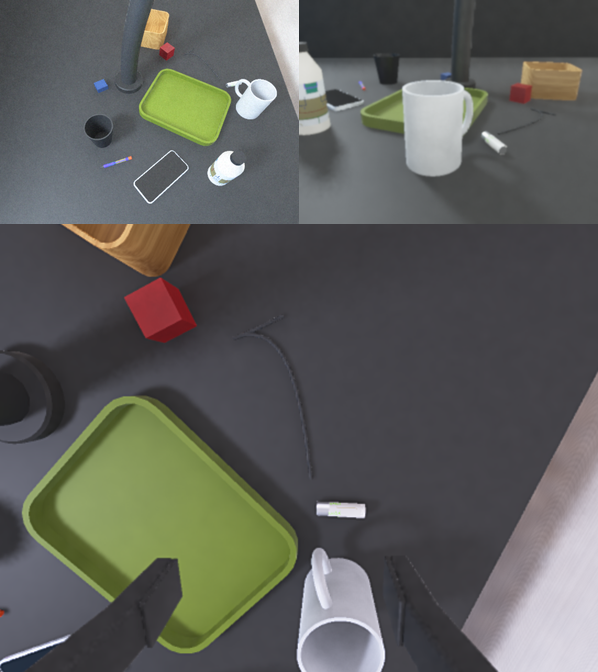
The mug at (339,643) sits 35 cm from the camera.
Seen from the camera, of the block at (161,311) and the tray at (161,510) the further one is the tray.
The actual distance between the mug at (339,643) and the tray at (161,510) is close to 23 cm.
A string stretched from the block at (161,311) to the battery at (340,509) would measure 25 cm.
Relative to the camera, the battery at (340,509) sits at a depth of 36 cm.
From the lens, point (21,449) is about 39 cm away.
